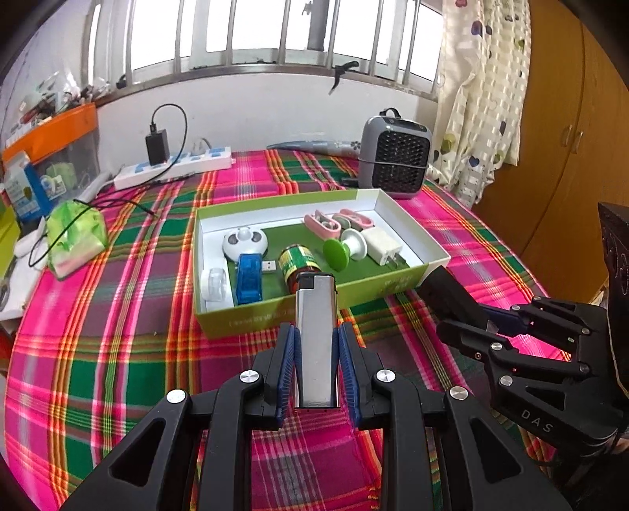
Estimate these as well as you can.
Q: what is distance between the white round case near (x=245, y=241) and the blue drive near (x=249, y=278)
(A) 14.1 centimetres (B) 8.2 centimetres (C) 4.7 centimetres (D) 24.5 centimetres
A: (C)
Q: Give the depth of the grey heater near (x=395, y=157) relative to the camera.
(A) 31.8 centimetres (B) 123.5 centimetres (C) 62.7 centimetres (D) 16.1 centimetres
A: (A)
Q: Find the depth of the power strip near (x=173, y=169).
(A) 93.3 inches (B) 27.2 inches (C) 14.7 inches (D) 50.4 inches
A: (C)
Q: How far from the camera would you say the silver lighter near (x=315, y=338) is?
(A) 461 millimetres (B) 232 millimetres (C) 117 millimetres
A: (C)
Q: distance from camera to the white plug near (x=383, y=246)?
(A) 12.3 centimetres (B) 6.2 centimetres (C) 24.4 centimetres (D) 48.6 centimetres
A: (C)
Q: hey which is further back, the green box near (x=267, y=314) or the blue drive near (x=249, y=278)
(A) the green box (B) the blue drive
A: (B)
